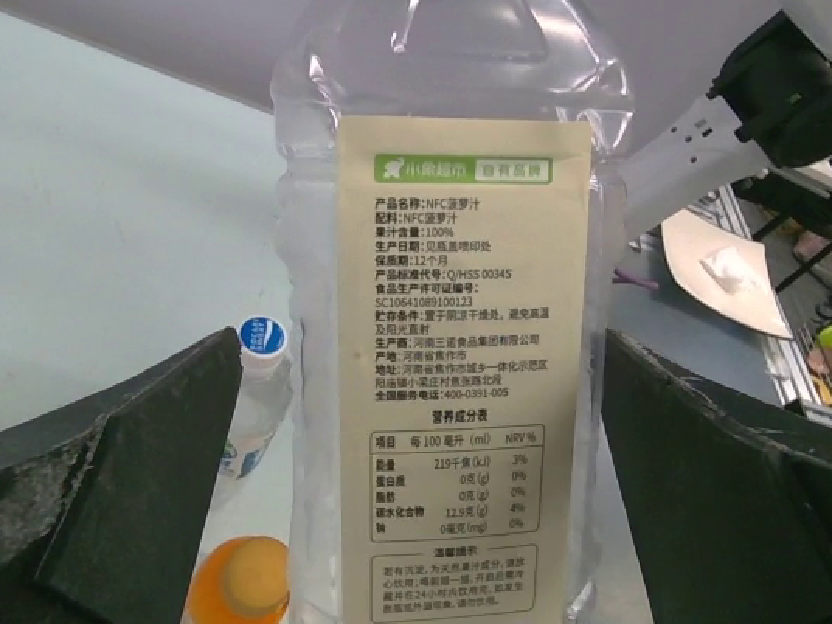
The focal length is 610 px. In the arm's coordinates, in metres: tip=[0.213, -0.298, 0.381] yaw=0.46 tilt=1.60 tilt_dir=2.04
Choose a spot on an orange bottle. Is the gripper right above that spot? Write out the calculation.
Orange bottle: pixel (238, 593)
Where the gripper would land: (239, 596)
Offset right in the image ~ 0.000 m
Offset up in the image ~ 0.001 m
Image right, in the arm's axes = (cos(yaw), sin(yaw)) = (cos(0.46), sin(0.46)) = (0.896, 0.444)
Image up, in the arm's axes = (-sin(yaw), cos(yaw)) = (-0.444, 0.896)
Move = offset right * image right + offset up * image up = 0.000 * (0.896, 0.444) + 0.001 * (-0.444, 0.896) = (0.000, 0.001) m
New position = tip + move = (0.213, -0.298) + (0.000, 0.001) = (0.213, -0.297) m
Distance to move = sqrt(0.000**2 + 0.001**2) = 0.001 m
Lined up (within 0.02 m)? 0.001 < 0.02, so yes
